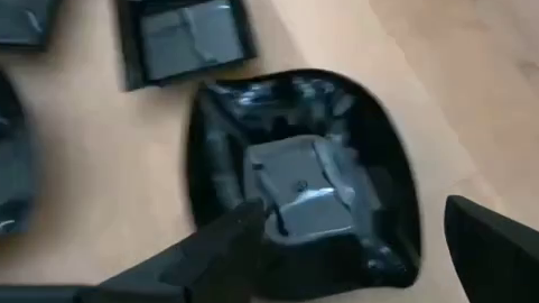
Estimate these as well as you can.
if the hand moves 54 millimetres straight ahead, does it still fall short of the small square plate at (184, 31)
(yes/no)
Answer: Yes.
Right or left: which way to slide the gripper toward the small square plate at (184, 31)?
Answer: left
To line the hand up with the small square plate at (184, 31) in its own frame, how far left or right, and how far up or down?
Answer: 78 millimetres left, 46 millimetres up.
